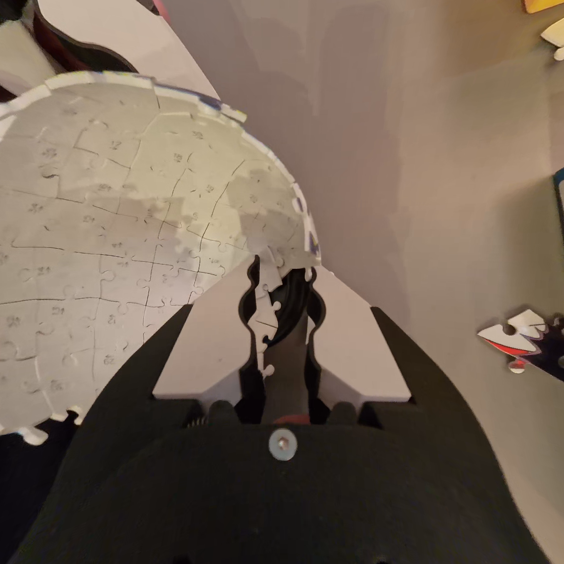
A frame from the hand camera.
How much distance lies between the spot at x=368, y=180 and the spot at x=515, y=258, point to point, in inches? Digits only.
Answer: 3
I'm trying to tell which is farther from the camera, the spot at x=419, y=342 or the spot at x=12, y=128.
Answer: spot at x=419, y=342
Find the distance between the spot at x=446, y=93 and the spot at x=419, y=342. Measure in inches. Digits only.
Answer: 6
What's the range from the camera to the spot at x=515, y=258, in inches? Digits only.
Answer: 5
